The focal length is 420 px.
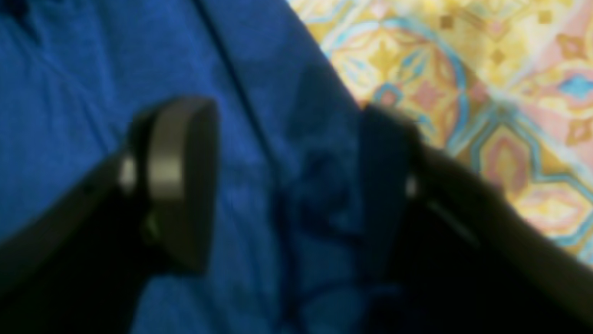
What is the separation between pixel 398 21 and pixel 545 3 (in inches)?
3.27

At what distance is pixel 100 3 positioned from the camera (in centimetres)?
20.9

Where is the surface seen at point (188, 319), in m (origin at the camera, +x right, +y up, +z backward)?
(-0.055, -0.076, -0.213)

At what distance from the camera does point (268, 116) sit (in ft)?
0.685

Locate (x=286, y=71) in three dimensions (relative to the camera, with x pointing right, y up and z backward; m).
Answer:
(-0.005, 0.048, -0.210)

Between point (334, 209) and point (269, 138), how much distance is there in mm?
48

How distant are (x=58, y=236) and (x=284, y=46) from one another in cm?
16.4

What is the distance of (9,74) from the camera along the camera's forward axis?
8.41 inches

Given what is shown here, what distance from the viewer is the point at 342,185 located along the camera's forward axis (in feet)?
0.687

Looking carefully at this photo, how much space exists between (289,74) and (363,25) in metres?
0.060

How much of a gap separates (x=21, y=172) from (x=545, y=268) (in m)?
0.235

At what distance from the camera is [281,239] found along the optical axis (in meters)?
0.211

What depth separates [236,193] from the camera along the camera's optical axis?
8.33 inches

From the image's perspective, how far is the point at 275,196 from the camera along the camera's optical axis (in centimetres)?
21.1

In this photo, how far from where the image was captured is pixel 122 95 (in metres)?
0.210

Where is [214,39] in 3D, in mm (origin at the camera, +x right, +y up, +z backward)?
(-41, 64, -208)

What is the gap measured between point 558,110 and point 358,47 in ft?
0.385

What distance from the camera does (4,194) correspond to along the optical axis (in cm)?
21.3
